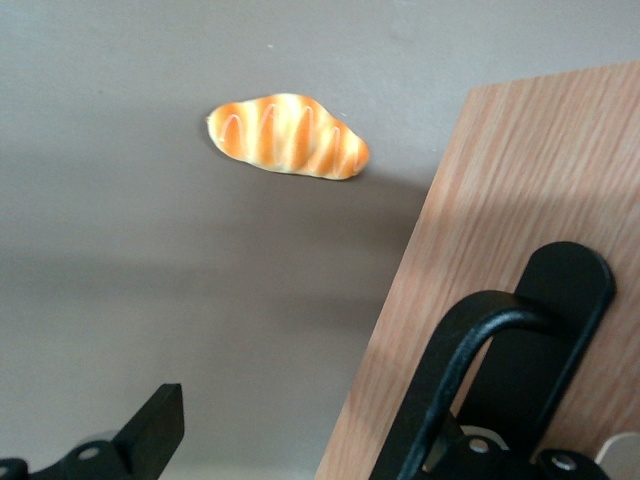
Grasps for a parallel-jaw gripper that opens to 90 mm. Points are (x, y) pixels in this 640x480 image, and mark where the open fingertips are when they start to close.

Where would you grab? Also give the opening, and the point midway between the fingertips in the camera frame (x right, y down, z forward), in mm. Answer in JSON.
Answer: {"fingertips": [[284, 184], [298, 82]], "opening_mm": 83, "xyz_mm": [-26, -93, 324]}

